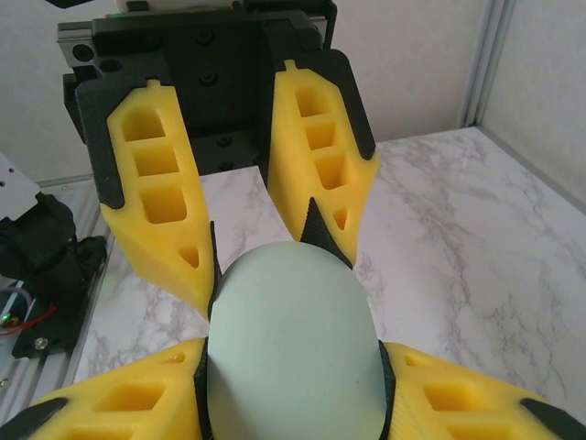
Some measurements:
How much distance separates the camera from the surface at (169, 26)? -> Close to 4.6in.
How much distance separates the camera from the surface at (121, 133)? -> Close to 4.0in.
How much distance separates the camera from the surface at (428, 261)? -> Close to 18.9in.
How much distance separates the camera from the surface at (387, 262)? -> Close to 19.1in.
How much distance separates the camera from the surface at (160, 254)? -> Close to 3.6in.
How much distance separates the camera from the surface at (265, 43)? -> Close to 4.8in.
